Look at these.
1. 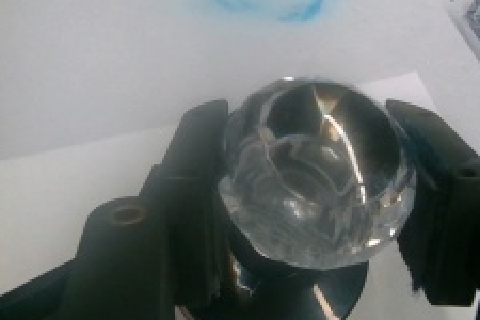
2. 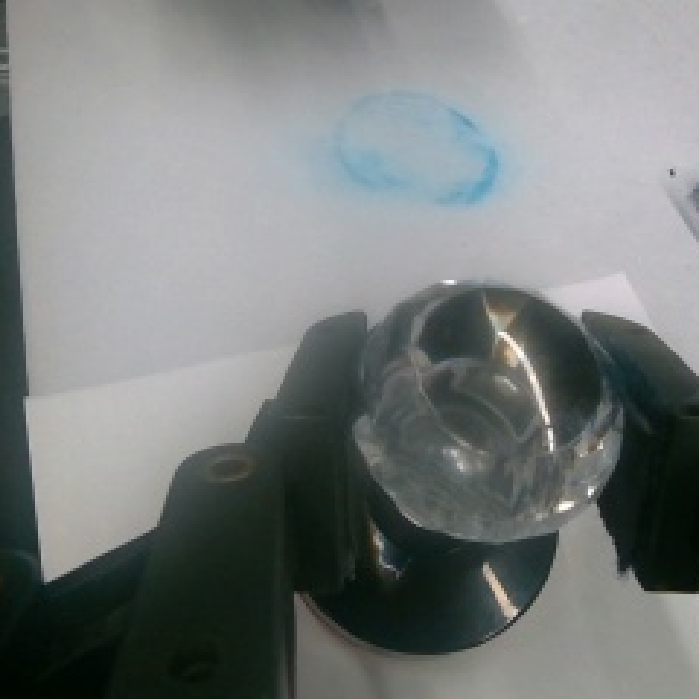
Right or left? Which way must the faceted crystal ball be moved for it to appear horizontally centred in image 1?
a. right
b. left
b.
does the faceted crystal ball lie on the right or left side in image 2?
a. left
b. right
b.
